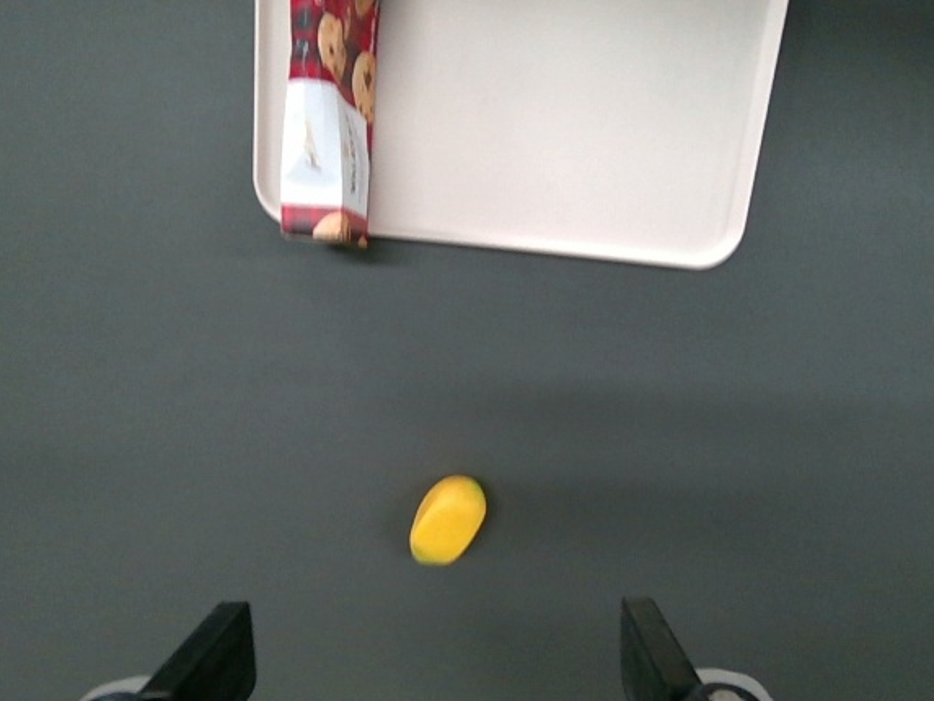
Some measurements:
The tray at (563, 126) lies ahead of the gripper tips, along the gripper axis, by 35.1 cm.
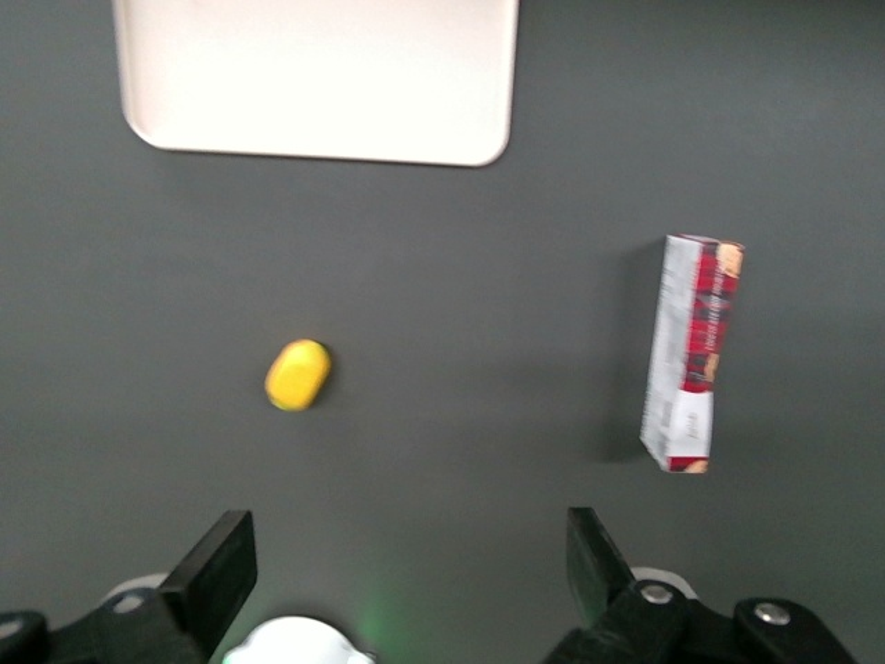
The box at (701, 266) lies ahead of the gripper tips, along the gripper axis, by 34.3 cm.
